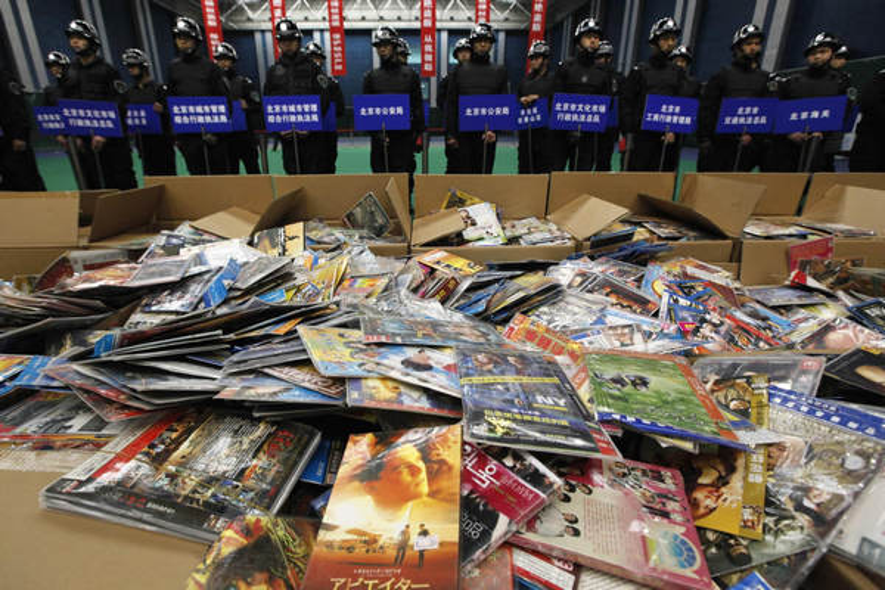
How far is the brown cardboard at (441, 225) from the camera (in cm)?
179.8
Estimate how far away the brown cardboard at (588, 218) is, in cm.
183.7
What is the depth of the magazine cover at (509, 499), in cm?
64.6
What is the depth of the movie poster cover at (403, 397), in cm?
78.3
